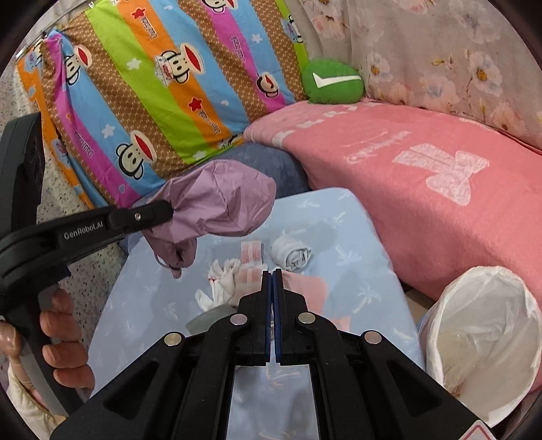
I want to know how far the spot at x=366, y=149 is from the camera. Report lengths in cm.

48.8

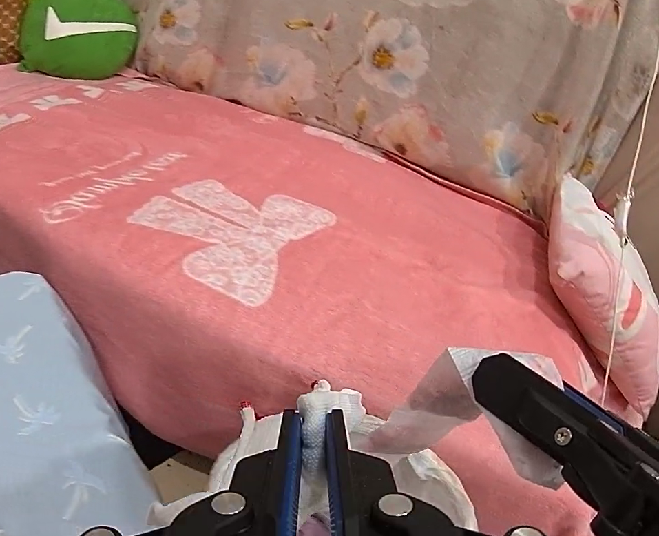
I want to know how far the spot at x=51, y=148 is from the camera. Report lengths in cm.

58.2

